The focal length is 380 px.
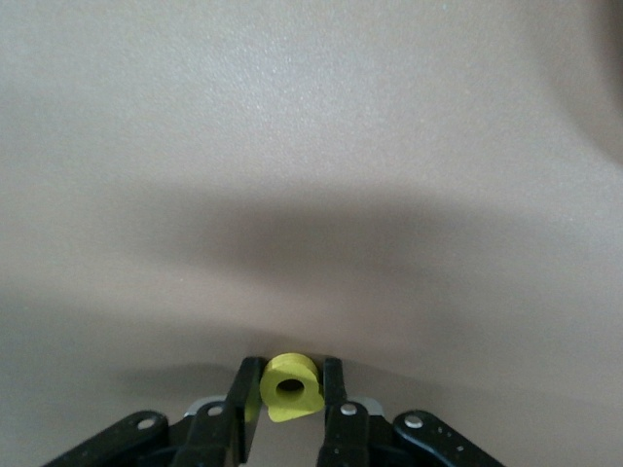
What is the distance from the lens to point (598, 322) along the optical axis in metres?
0.153

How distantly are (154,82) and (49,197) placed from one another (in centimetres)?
6.0

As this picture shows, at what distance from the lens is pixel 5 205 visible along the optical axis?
0.464ft

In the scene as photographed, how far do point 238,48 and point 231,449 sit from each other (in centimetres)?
12.6

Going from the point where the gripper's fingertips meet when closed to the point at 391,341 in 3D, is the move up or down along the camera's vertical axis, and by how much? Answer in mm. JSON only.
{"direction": "up", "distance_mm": 20}

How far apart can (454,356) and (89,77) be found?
0.574 ft

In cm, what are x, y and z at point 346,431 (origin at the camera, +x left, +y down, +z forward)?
(-0.9, 5.4, 10.4)

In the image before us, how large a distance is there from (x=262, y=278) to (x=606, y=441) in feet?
0.546

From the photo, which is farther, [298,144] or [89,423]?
[89,423]

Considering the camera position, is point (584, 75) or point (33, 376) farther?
point (33, 376)

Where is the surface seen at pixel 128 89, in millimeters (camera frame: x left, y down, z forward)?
(66, -53, 133)

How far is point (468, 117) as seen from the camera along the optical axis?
0.135 m

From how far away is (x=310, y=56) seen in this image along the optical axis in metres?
0.131

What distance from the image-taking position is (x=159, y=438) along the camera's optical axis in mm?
106

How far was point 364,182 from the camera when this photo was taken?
14.0 cm

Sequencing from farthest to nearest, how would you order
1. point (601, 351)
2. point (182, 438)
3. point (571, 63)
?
point (601, 351) → point (571, 63) → point (182, 438)

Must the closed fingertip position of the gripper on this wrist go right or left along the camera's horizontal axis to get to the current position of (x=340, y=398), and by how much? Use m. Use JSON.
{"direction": "right", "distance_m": 0.019}

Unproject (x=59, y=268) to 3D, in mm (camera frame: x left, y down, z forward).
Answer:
(100, 12, 146)

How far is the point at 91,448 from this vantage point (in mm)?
98

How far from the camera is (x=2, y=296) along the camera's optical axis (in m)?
0.149

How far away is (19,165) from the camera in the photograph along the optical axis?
13.8 centimetres

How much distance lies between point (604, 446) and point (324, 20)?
211mm

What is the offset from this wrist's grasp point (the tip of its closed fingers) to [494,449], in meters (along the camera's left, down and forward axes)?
(-0.090, 0.032, 0.001)

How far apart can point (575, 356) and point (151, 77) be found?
199mm

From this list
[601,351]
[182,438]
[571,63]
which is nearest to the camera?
[182,438]

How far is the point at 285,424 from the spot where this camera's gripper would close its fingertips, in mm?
19
